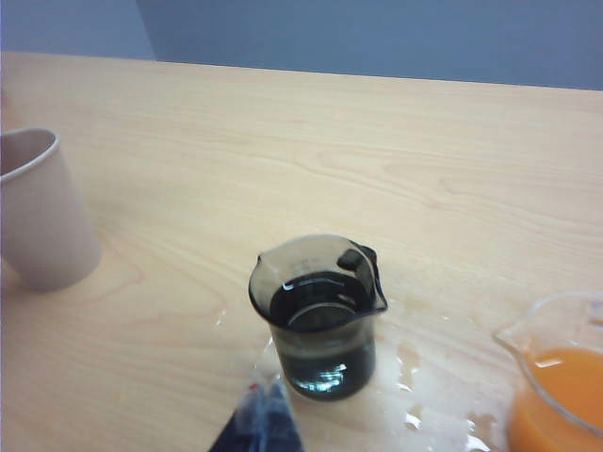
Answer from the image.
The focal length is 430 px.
the coconut rum near 316,305 range from camera	219 millimetres
the coconut rum near 316,305 left-right offset	right 11 millimetres
